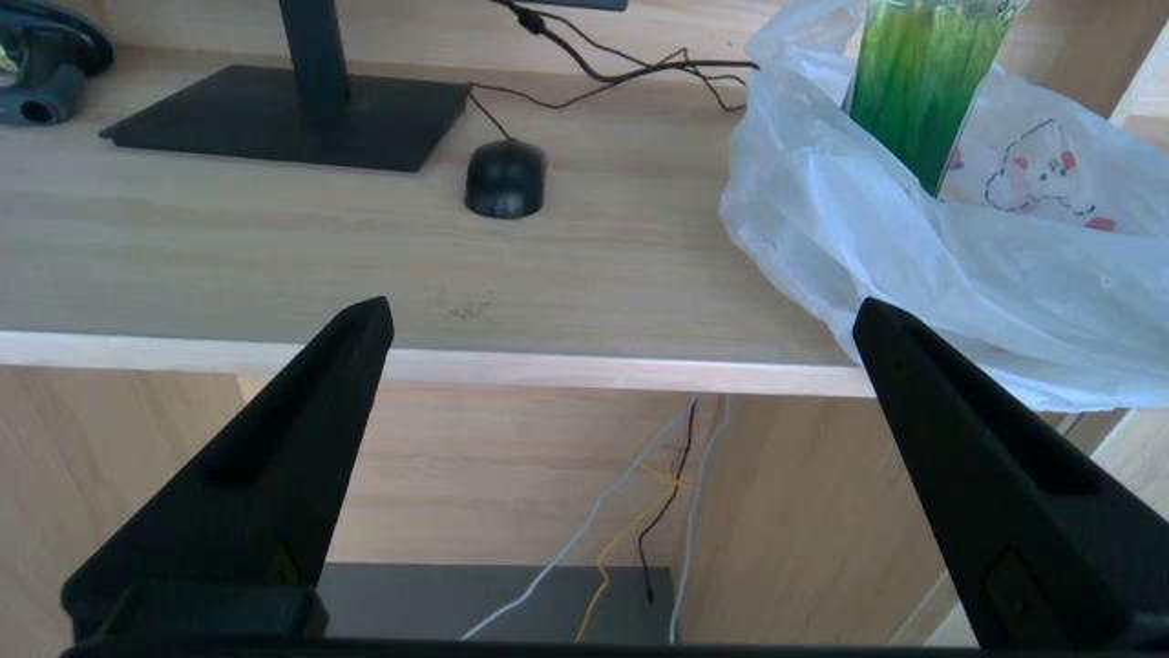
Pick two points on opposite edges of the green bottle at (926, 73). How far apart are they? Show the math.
Real size ≈ 5.9 cm
Opposite edges: (860, 44), (975, 96)
Size in pixels = √((975 - 860)² + (96 - 44)²) = 126 px
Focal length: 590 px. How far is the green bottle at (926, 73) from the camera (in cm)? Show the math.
Distance from the camera = focal length × real size / size in pixels = 590 × 5.9 / 126 = 27.6 cm
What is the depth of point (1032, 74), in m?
0.677
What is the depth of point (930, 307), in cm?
24.4
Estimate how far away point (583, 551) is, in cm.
112.0
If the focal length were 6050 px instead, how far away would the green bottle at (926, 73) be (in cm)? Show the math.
Distance from the camera = focal length × real size / size in pixels = 6050 × 5.9 / 126 = 283.3 cm
